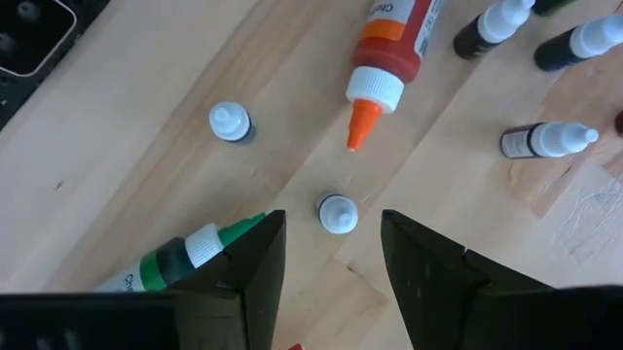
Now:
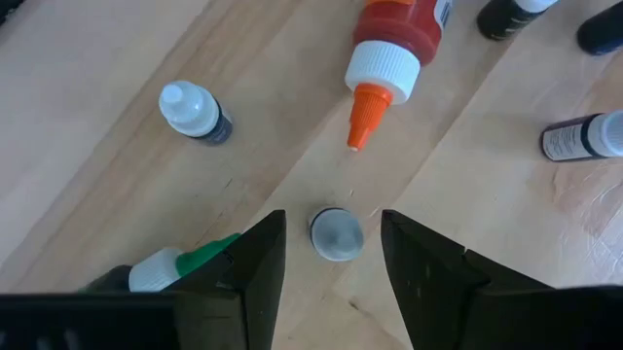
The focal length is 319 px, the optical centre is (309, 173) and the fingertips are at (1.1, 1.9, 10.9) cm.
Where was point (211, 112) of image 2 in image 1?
[245, 124]
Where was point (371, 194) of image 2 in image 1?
[365, 183]
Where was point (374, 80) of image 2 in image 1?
[367, 97]
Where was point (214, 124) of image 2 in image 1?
[246, 132]
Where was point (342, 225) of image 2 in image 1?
[342, 207]
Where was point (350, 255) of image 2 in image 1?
[349, 228]
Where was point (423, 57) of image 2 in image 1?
[406, 78]
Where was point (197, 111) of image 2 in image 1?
[236, 125]
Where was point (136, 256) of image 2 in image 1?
[184, 230]
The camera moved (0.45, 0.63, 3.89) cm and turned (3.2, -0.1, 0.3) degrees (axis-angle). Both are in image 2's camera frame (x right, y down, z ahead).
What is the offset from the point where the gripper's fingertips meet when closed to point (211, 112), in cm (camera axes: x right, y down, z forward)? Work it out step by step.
In image 1: (245, 124)
Lens distortion: small
With the camera's turn undone = (245, 124) rotated by (-3.2, 0.1, -0.3) degrees = (246, 142)
Parallax in x = 246 - 211 = 35 px
Pixels from centre = 246 - 309 = -63 px
Depth = (focal length × move right - pixels from centre × move ahead) / parallax = (319 × 0.45 - (-63) × 3.89) / 35 = (143.55 - (-245.07)) / 35 = 388.62 / 35 = 11.1 cm
Right of the camera = (x - centre x) × depth / focal length = (211 - 309) × 11.1 / 319 = -3.4 cm
Down from the camera = (y - centre y) × depth / focal length = (112 - 173) × 11.1 / 319 = -2.1 cm
From the fingertips = (right, down, depth) - fingertips = (-3.4, -2.1, 11.1) - (1.1, 1.9, 10.9) = (-4.5, -4.0, 0.2) cm
Between the fingers? no
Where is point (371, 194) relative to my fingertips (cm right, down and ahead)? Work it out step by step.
In image 1: (365, 183)
Lens distortion: small
With the camera's turn undone = (365, 183) rotated by (-3.2, 0.1, -0.3) degrees = (366, 201)
Parallax in y = 201 - 194 = 7 px, too small to triangulate
Estimated depth ≈ 14.3 cm
Right of the camera = (x - centre x) × depth / focal length = (371 - 309) × 14.3 / 319 = 2.8 cm
Down from the camera = (y - centre y) × depth / focal length = (194 - 173) × 14.3 / 319 = 0.9 cm
From the fingertips = (right, down, depth) - fingertips = (2.8, 0.9, 14.3) - (1.1, 1.9, 10.9) = (1.7, -1.0, 3.4) cm
Between the fingers? no
